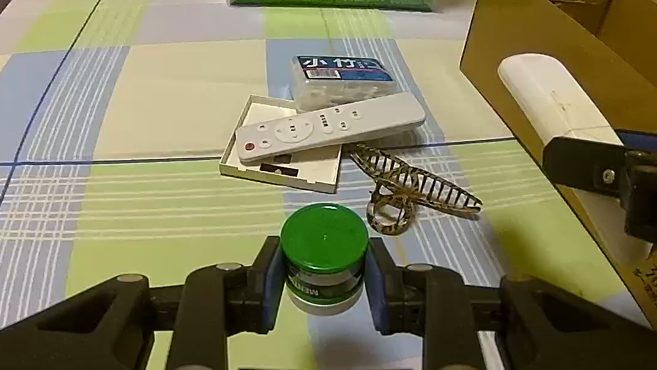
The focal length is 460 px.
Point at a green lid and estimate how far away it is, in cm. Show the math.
Pixel: (322, 238)
Edge pixels: (281, 238), (367, 238)
Span in pixels = 367 − 281 = 86 px
Physical span ≈ 2.8 cm
Depth = focal length × physical span / span in pixels = 460 × 2.8 / 86 = 15.0 cm
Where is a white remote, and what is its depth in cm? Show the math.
Pixel: (366, 120)
Edge pixels: (236, 146), (423, 108)
Span in pixels = √((423 − 236)² + (146 − 108)²) = 191 px
Physical span ≈ 14.7 cm
Depth = focal length × physical span / span in pixels = 460 × 14.7 / 191 = 35.4 cm
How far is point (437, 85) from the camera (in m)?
0.445
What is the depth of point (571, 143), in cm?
15.6
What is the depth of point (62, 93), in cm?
37.2
